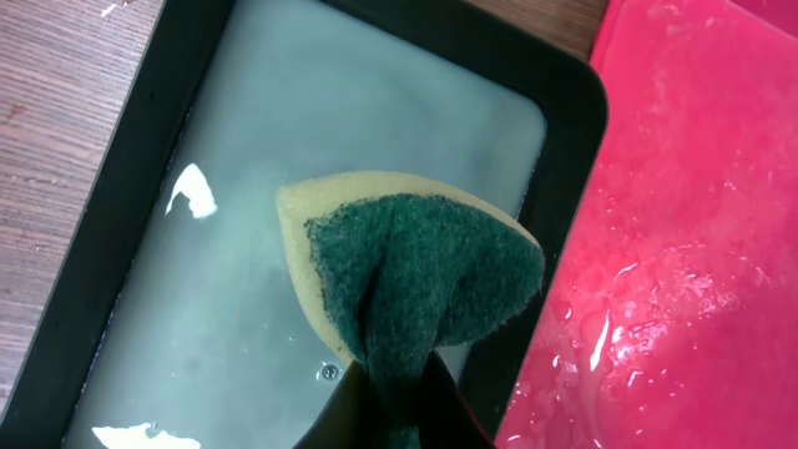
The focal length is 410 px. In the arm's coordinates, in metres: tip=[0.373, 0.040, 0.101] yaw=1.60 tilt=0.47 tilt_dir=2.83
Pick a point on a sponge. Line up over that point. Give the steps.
Sponge: pixel (417, 263)
Going straight down, the gripper lands at: (395, 368)
Gap right in the image ≈ 0.001 m
Gap up in the image ≈ 0.027 m
Image right, in the arm's axes = (cos(yaw), sin(yaw)) = (cos(1.60), sin(1.60)) = (-0.029, 1.000)
Image up, in the arm's axes = (-sin(yaw), cos(yaw)) = (-1.000, -0.029)
Move = gap right × image right + gap up × image up = 0.001 × (-0.029, 1.000) + 0.027 × (-1.000, -0.029) = (-0.027, 0.000) m
Goal = tip + move = (0.373, 0.040) + (-0.027, 0.000) = (0.346, 0.040) m
Distance to move = √((-0.027)² + 0.000²) = 0.027 m
Lined up already (within 0.02 m)? 0.027 ≥ 0.02, so no
